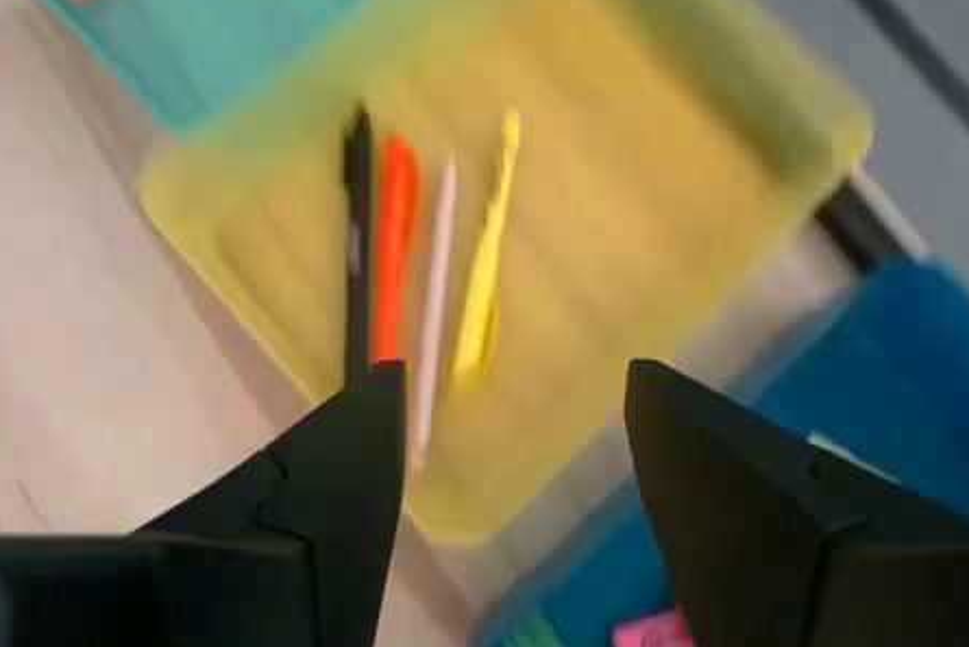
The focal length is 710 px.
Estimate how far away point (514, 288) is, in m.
0.341
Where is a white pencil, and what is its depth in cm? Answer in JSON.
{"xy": [425, 393], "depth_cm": 31.9}
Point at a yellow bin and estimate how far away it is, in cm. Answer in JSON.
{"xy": [569, 20], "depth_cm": 38.4}
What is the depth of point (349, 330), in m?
0.322
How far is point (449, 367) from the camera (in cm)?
32.7
